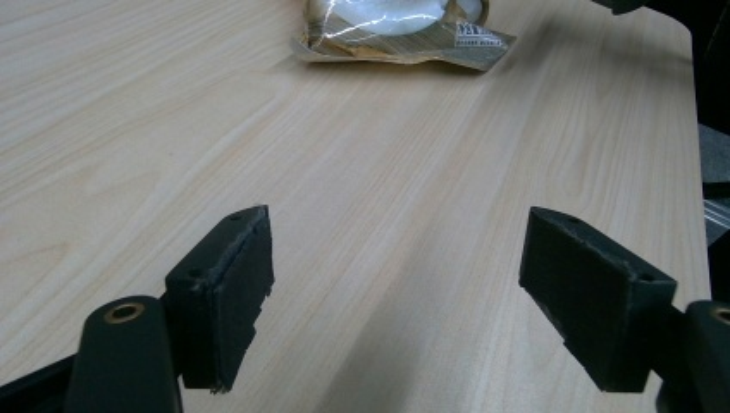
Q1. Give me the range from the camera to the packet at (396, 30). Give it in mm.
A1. 213

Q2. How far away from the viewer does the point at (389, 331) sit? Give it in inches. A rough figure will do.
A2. 5

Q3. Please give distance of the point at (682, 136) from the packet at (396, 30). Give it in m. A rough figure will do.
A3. 0.20

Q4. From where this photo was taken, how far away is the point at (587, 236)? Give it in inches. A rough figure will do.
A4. 3

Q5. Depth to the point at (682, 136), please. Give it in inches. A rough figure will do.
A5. 10

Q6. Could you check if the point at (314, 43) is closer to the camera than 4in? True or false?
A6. false

